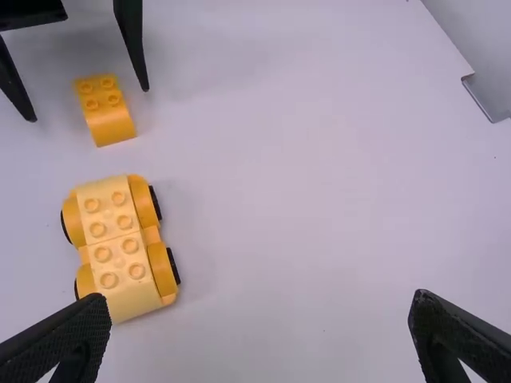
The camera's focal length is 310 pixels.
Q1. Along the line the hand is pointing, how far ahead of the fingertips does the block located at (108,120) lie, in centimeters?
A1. 16.7

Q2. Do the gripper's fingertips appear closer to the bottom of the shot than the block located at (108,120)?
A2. yes

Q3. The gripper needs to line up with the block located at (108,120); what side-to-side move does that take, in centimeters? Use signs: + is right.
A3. -11.4

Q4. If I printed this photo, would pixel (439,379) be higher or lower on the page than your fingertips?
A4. lower

